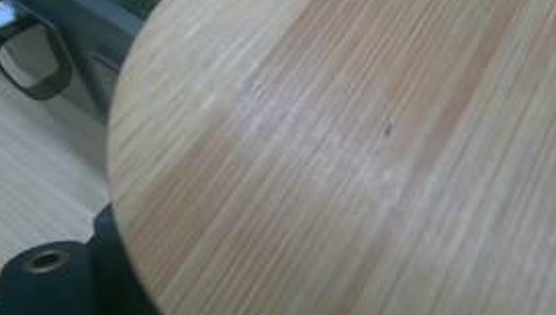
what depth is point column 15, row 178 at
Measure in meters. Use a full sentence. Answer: The estimated depth of point column 15, row 178 from the camera is 0.310 meters.
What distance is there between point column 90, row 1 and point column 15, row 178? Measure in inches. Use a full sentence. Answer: The real-world distance between point column 90, row 1 and point column 15, row 178 is approximately 6.7 inches.
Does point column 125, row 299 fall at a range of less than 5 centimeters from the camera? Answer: No.
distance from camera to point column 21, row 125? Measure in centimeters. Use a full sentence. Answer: The estimated depth of point column 21, row 125 from the camera is 33.0 centimeters.
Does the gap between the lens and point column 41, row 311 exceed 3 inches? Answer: No.
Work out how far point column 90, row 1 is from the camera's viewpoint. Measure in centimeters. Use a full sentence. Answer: Measured from the camera, point column 90, row 1 is 19.3 centimeters away.
